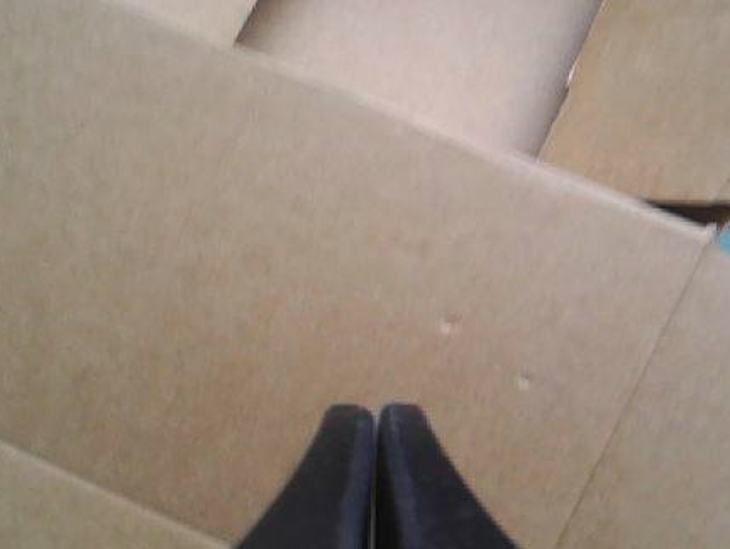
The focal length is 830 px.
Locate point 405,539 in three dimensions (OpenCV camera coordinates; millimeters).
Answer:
(4, 27, 85)

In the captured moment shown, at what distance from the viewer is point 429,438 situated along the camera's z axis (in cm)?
10.5

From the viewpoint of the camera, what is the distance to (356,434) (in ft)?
0.352

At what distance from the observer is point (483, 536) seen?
8.5 centimetres

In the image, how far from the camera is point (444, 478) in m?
0.097

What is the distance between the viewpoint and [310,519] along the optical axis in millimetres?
87

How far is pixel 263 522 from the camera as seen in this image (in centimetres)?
8.7

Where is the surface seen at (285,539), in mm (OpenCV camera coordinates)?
(-8, 26, 84)

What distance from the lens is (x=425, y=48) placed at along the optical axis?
0.410 m

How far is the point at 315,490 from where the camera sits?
3.67 inches

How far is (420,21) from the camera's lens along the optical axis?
0.417m
